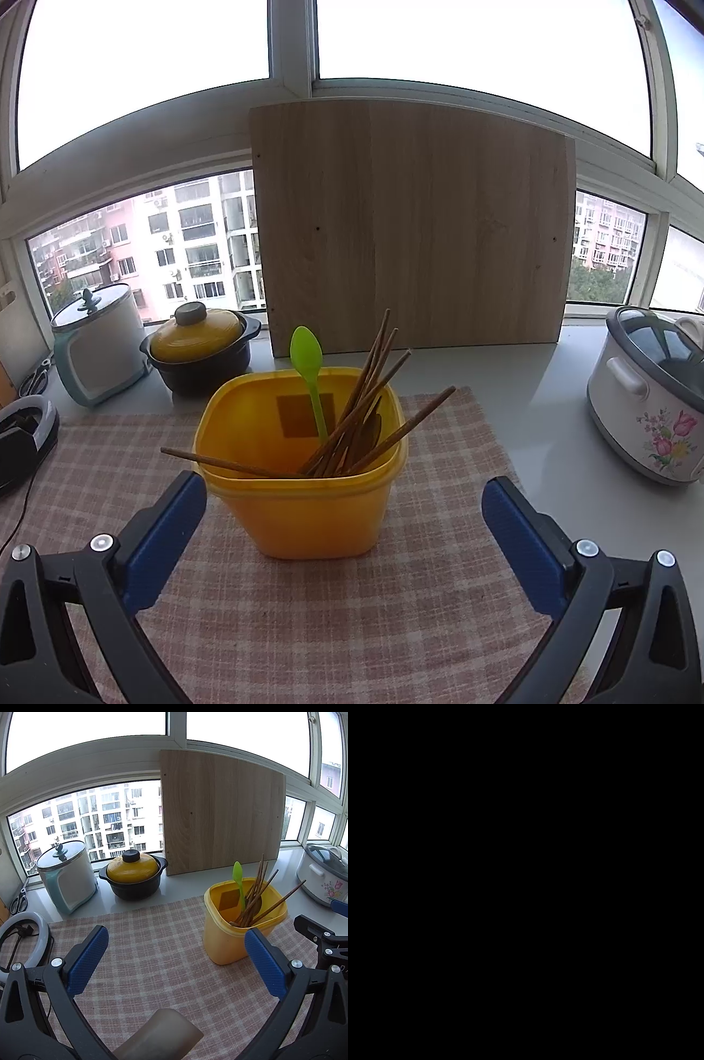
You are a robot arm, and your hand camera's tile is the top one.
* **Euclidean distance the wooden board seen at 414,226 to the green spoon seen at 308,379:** 32.9 cm
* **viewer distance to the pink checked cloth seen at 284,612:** 21.3 cm
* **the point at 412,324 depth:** 54.9 cm
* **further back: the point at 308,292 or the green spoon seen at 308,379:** the point at 308,292
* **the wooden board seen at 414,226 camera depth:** 47.9 cm
